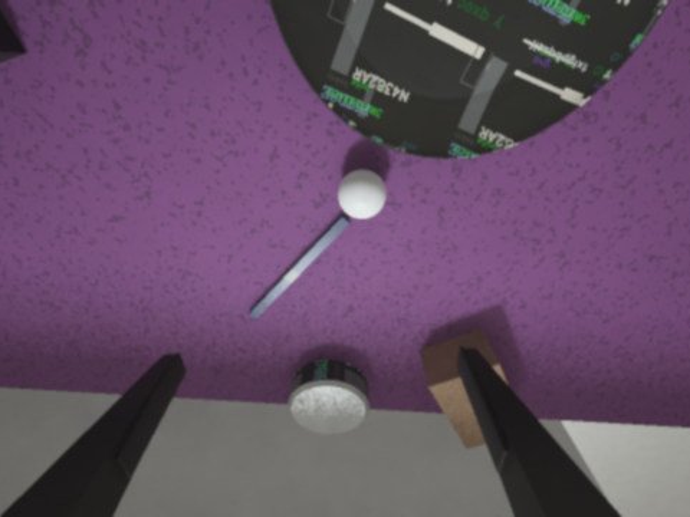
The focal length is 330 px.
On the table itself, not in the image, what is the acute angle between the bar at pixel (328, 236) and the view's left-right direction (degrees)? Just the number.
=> 48
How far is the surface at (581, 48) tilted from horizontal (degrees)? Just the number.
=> 21
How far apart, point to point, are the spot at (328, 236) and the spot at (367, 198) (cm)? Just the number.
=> 5.9
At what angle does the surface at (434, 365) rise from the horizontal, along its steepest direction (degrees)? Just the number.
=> 90
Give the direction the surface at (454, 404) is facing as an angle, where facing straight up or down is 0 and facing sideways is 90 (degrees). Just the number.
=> 0
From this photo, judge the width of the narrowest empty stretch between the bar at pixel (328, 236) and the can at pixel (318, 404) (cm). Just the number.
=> 7.8
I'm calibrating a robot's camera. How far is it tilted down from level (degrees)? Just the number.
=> 60
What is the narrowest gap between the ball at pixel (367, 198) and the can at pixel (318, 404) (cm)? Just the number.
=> 16.9
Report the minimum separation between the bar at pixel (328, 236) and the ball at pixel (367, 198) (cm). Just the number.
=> 1.2
